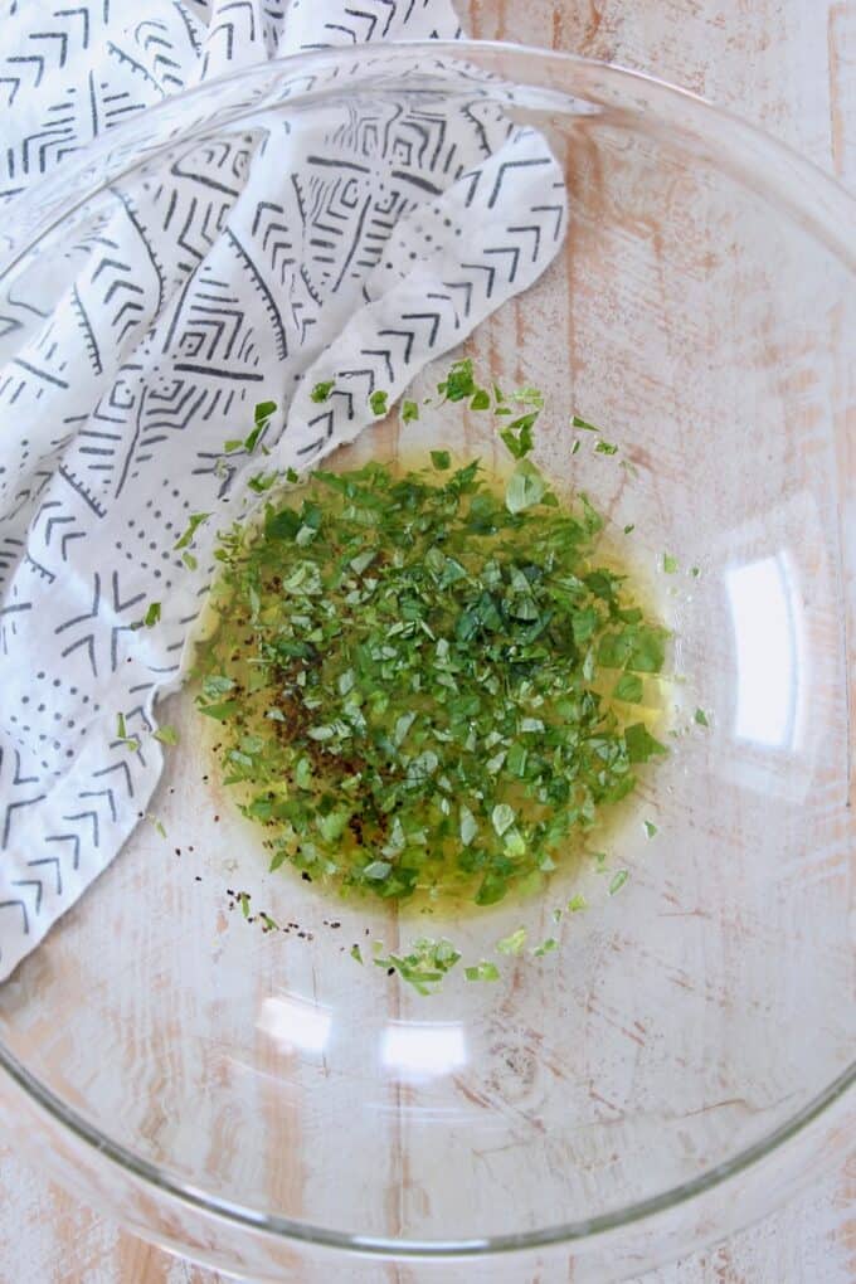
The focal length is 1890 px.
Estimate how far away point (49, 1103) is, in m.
0.391
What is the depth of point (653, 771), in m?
0.445
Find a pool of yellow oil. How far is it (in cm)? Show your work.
Position in the image: (578, 845)
Endpoints: (281, 872), (662, 618)
Apparent size = √((662 − 281)² + (872 − 618)²) = 458 px
True size ≈ 10.7 cm
Distance = focal length × true size / apparent size = 1890 × 10.7 / 458 = 44.2 cm
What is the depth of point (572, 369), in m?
0.436
